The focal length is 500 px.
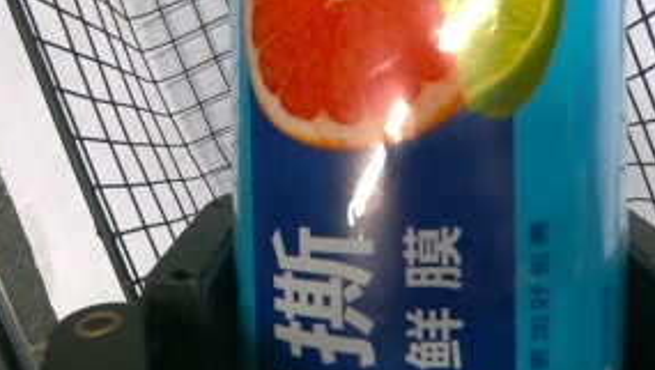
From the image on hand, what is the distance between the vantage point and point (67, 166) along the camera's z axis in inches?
8.21

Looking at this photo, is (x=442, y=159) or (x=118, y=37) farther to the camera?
(x=118, y=37)

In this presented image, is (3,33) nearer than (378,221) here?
No

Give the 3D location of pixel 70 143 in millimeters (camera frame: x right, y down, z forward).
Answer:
(-64, -10, 128)

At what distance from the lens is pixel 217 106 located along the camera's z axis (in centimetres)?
19.7

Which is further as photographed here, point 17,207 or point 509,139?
point 17,207

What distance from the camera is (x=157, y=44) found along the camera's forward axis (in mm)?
199

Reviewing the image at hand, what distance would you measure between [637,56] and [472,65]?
0.501ft

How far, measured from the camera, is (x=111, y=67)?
163 millimetres

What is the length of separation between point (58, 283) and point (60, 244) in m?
0.016

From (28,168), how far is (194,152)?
72 mm

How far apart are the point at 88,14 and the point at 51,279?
0.359ft

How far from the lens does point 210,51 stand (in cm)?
19.6

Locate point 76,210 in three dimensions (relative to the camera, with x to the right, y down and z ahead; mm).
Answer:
(-102, 10, 209)

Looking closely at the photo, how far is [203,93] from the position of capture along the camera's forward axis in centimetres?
19.7

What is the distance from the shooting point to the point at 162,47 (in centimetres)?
19.9

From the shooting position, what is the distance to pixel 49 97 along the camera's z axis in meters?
0.128

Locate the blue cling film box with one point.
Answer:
[428,205]
